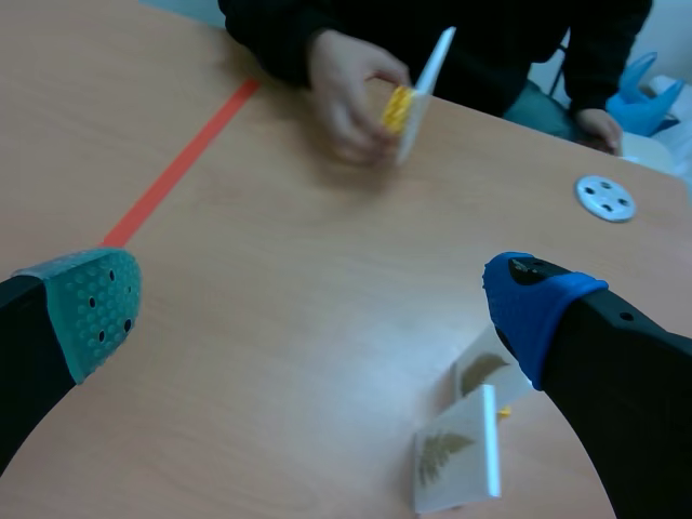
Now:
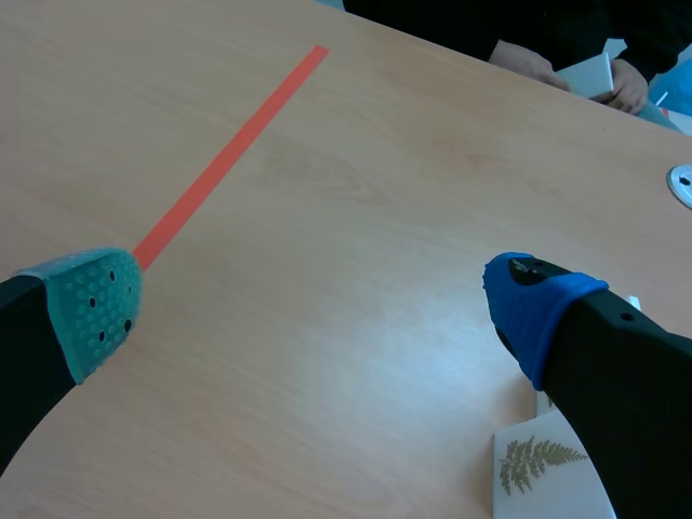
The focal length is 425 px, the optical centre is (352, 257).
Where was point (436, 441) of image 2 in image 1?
[361, 444]
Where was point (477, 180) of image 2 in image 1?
[401, 198]
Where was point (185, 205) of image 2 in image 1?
[118, 235]
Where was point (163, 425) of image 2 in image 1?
[94, 448]
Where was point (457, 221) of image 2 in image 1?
[382, 237]
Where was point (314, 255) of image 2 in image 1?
[244, 276]
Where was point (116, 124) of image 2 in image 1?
[49, 160]
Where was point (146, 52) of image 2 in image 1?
[80, 89]
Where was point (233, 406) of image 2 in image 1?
[164, 424]
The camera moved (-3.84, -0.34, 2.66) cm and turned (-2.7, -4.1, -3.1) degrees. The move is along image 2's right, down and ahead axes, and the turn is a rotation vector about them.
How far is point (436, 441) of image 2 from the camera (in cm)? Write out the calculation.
Match in image 1: (361, 444)
Lens distortion: small
Corrected for the turn = (361, 444) rotated by (2.7, 4.1, 3.1) degrees = (382, 422)
Shift in x = 382 - 436 = -54 px
Pixels from centre = 382 - 352 = 30 px
Depth = (focal length · move right - pixels from centre · move ahead) / shift = (425 · (-3.84) - 30 · 2.66) / (-54) = (-1632 - 79.8) / (-54) = -1711.8 / (-54) = 31.7 cm
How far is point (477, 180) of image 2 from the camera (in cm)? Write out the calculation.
Match in image 1: (401, 198)
Lens distortion: small
Corrected for the turn = (401, 198) rotated by (2.7, 4.1, 3.1) degrees = (436, 180)
Shift in x = 436 - 477 = -41 px
Pixels from centre = 436 - 352 = 84 px
Depth = (focal length · move right - pixels from centre · move ahead) / shift = (425 · (-3.84) - 84 · 2.66) / (-41) = (-1632 - 223.44) / (-41) = -1855.44 / (-41) = 45.3 cm
